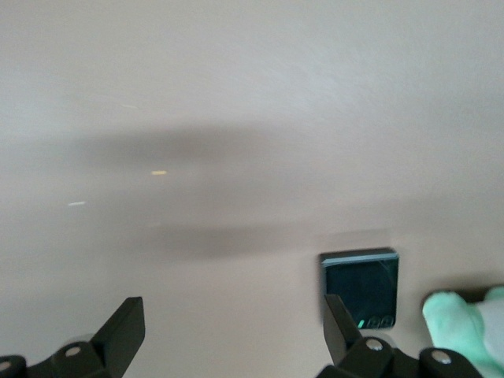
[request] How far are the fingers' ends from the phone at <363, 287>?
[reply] 172 mm
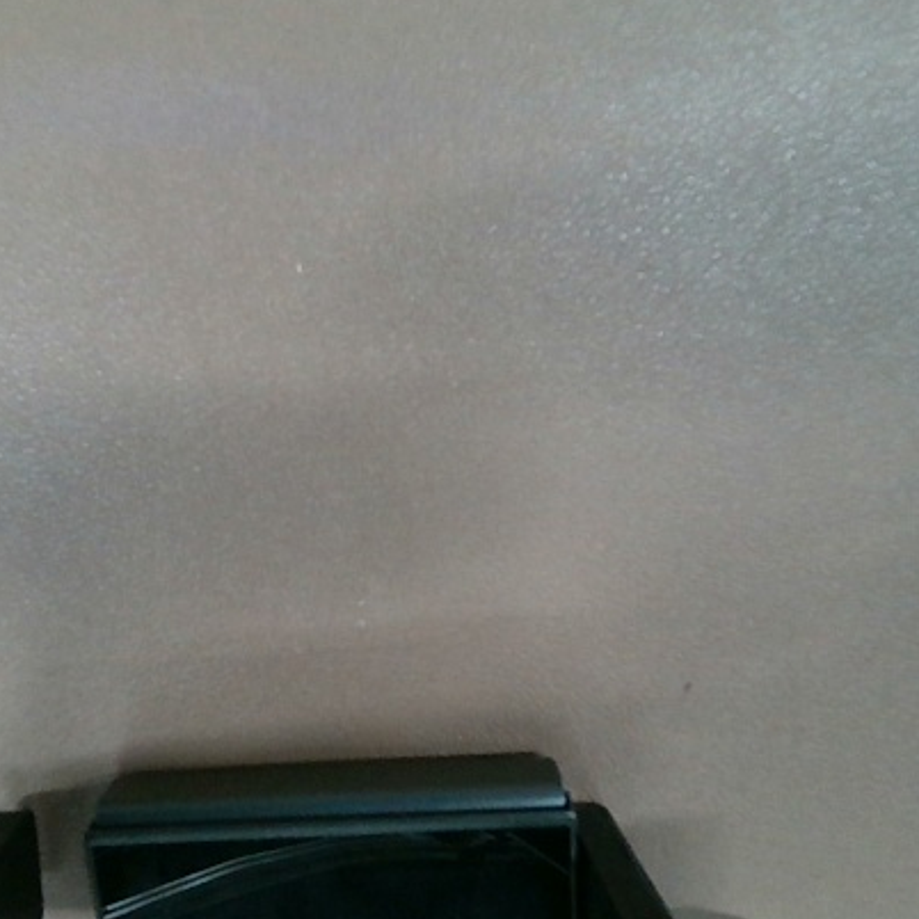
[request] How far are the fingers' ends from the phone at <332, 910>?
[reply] 39 mm
